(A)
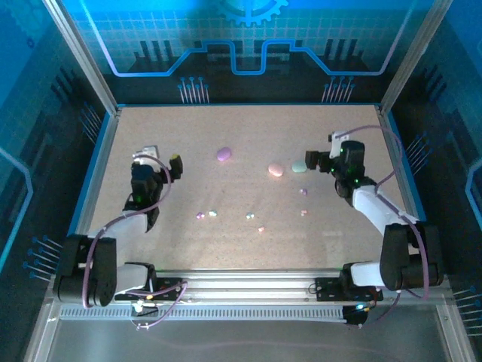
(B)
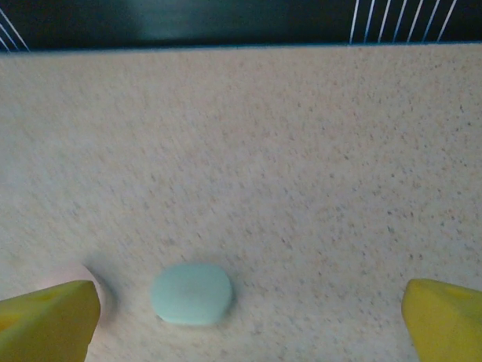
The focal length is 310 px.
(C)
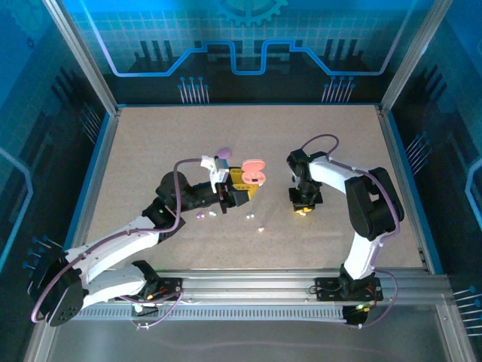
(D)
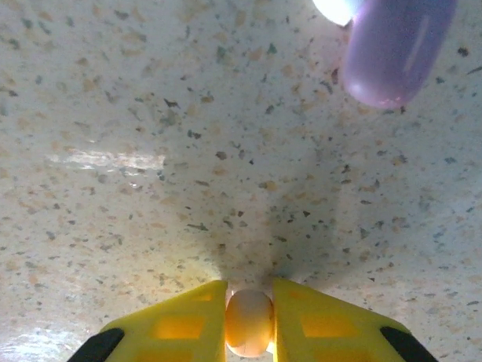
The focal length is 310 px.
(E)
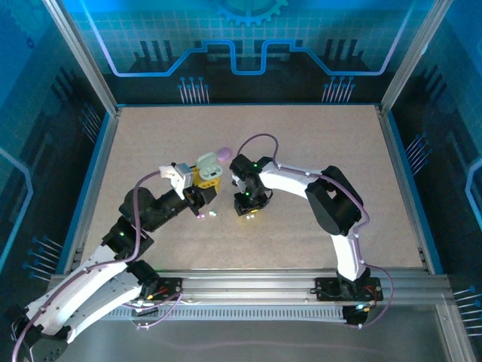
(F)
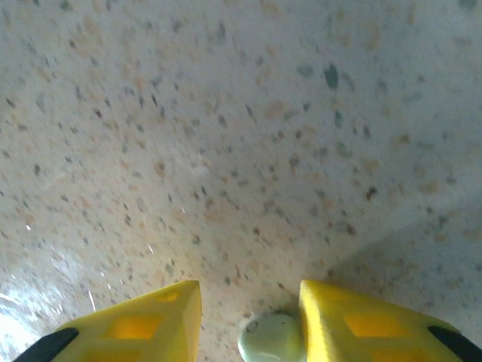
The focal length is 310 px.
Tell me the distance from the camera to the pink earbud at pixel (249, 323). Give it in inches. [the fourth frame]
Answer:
3 in.
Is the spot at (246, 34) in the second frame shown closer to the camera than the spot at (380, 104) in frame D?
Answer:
Nope.
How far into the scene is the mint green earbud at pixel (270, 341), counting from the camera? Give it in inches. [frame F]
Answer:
4 in.
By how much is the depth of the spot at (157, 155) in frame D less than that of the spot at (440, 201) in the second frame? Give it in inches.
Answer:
7 in.
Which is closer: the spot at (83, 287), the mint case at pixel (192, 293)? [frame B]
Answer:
The spot at (83, 287).
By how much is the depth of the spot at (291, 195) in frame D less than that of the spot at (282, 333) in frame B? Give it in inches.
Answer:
6 in.
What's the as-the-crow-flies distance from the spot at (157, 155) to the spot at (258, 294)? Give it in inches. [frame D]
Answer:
2 in.
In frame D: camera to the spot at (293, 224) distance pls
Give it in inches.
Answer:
3 in.
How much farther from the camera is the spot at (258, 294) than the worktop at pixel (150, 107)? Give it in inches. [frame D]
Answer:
1 in.
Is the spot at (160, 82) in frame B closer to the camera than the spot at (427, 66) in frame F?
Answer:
Nope.
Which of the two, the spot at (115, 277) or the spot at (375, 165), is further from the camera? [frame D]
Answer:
The spot at (115, 277).
